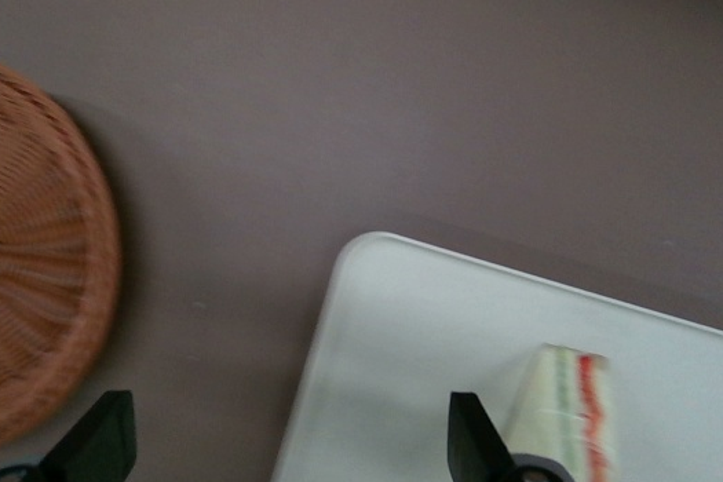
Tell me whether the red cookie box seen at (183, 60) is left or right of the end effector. I don't see any red cookie box in this image.
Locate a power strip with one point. I don't see a power strip.
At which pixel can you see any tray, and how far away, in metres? (415, 358), 0.41 m
